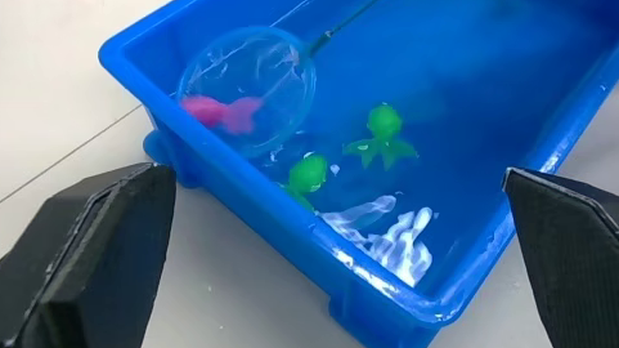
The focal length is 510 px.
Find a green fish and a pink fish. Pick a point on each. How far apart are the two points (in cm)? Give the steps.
Green fish: at (384, 119), depth ~ 27.3 cm
Pink fish: at (211, 112), depth ~ 25.5 cm
Offset in the image plane ~ 8.9 cm
Depth offset = 27.3 - 25.5 = 1.8 cm
Total distance = sqrt(offset in the image plane**2 + depth offset**2) = sqrt(8.9**2 + 1.8**2) = 9.1 cm
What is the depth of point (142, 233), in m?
0.078
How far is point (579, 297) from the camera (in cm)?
7.3
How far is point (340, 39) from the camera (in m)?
0.326
